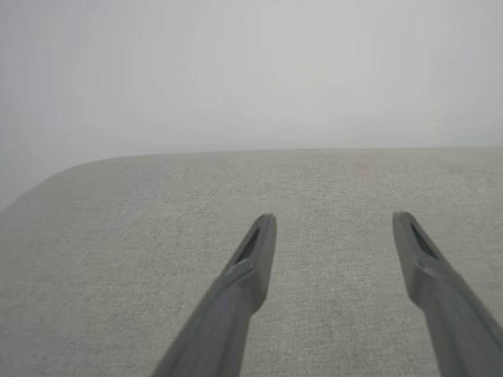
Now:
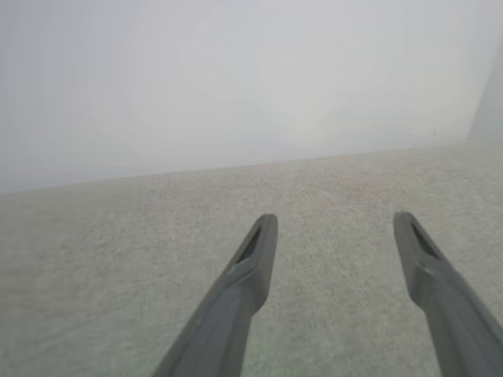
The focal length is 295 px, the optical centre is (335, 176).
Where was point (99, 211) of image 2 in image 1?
[309, 162]
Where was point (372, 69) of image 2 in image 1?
[478, 84]
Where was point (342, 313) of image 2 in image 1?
[449, 220]
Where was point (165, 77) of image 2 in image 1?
[329, 86]
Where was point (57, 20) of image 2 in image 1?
[275, 49]
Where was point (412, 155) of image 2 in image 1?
out of view
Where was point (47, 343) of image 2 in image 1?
[313, 208]
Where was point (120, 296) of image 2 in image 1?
[338, 197]
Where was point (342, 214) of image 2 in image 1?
[449, 179]
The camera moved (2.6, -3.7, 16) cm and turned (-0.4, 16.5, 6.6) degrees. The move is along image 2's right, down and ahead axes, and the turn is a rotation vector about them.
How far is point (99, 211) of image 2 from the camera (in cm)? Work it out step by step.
Same point in image 1: (309, 162)
Lens distortion: too large to triangulate
Depth by eye ≈ 21.5 cm
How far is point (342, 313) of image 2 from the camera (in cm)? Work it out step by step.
Same point in image 1: (449, 220)
Lens distortion: small
With the camera's turn undone = (449, 220) rotated by (0.4, -16.5, -6.6) degrees = (363, 207)
Disparity in y = 207 - 313 = -106 px
Pixels from centre = 207 - 176 = 31 px
Depth = (focal length * move down - pixels from centre * move ahead) / disparity = (295 * (-3.7) - 31 * 16) / (-106) = (-1091.5 - 496) / (-106) = -1587.5 / (-106) = 15.0 cm
